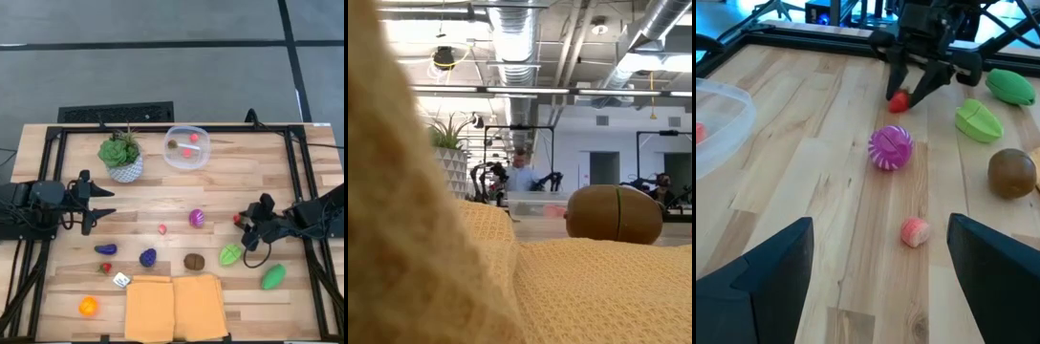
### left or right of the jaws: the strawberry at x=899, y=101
right

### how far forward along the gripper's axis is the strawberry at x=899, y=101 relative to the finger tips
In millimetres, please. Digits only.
405

